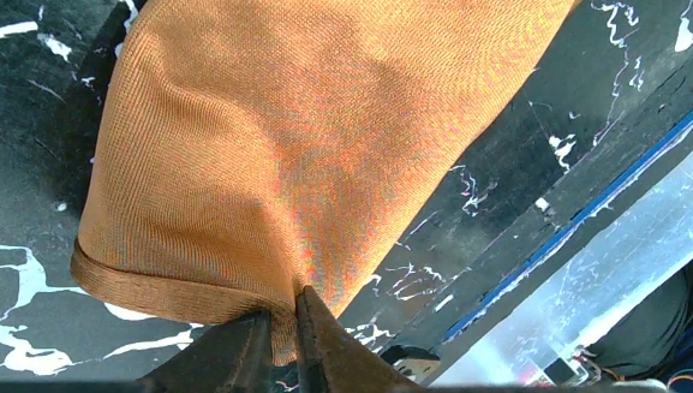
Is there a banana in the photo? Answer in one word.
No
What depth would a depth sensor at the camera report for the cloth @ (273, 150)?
12.0cm
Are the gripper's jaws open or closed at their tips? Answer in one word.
Closed
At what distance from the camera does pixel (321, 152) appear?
12.6cm
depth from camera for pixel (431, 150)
13.4cm
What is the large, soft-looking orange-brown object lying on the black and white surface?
It is a piece of knitted fabric, like a cloth or garment.
